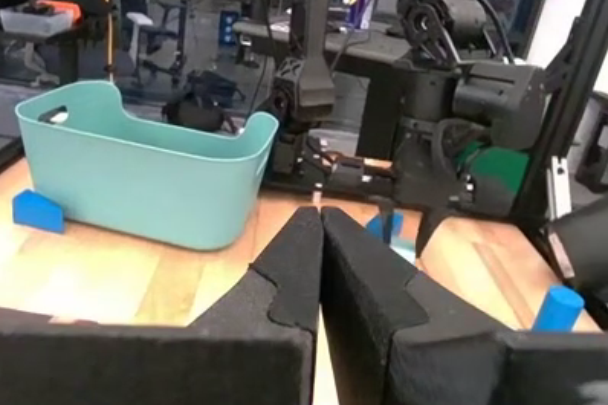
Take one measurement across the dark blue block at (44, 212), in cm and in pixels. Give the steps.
Real size ~ 5.7 cm
Endpoints: (13, 204), (63, 217)
Apparent size = sqrt((63 - 13)**2 + (217 - 204)**2) = 52 px
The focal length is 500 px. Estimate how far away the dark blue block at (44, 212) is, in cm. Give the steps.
Depth = focal length * real size / apparent size = 500 * 5.7 / 52 = 54.8 cm
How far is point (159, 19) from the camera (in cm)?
337.9
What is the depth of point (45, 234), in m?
0.520
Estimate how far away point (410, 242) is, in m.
0.604
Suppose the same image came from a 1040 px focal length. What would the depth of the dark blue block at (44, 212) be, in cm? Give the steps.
Depth = focal length * real size / apparent size = 1040 * 5.7 / 52 = 114.0 cm
